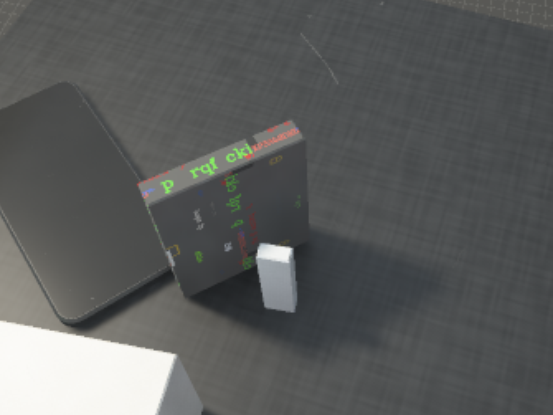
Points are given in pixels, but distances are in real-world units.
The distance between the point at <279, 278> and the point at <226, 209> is 40 millimetres.
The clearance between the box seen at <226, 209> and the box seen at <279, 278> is 18 millimetres.
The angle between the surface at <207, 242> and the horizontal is 90 degrees.
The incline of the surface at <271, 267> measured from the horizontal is 89 degrees.
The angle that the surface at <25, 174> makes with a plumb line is 90 degrees.
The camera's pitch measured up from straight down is 32 degrees.
